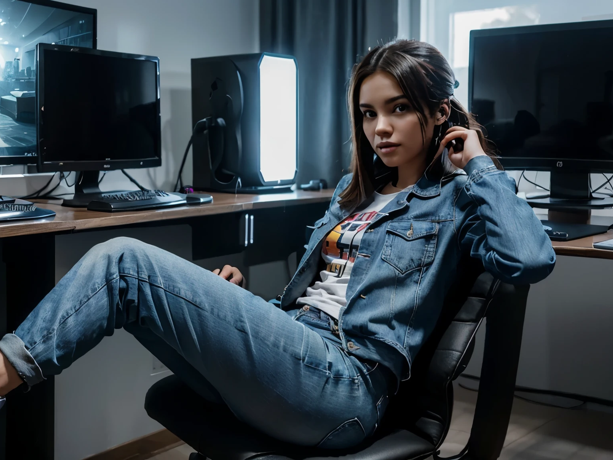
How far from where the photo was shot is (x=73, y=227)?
145 centimetres

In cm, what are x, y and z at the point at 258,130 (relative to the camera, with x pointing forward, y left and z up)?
(218, 16, 33)

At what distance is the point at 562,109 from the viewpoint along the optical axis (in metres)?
1.88

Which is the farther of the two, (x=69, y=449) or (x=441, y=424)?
(x=69, y=449)

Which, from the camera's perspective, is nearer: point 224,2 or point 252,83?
point 252,83

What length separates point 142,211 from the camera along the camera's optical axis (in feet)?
5.43

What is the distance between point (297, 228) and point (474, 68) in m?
0.83

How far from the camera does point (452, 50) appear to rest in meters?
2.54

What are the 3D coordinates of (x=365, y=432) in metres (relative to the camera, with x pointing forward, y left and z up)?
(1.07, -0.10, -0.33)

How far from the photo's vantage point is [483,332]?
8.34 ft

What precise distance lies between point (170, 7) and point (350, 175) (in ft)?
4.06

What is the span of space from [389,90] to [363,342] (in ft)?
1.56

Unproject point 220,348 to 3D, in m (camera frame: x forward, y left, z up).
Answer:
(1.02, 0.14, -0.19)

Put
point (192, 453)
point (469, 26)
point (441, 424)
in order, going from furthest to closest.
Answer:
point (469, 26)
point (192, 453)
point (441, 424)

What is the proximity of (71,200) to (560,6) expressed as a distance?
1.78m

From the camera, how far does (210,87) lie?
223cm

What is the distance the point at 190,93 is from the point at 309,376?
159 centimetres

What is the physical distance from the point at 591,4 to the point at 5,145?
6.39 ft

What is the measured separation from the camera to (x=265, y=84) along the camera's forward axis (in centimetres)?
217

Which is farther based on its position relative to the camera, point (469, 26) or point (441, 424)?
point (469, 26)

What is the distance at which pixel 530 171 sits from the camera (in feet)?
7.09

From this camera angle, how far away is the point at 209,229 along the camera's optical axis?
7.09 feet

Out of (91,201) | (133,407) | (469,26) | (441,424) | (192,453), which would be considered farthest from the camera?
(469,26)
